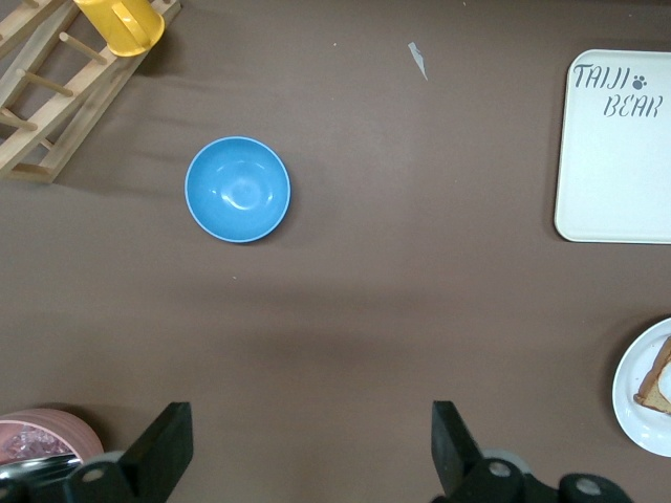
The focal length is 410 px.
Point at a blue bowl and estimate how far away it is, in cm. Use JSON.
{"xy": [236, 186], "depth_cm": 55.4}
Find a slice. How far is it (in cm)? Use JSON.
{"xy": [653, 395], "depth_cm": 59.6}
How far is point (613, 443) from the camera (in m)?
0.630
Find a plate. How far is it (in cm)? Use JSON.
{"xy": [644, 424], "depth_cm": 61.0}
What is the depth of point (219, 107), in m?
0.552
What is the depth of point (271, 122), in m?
0.556
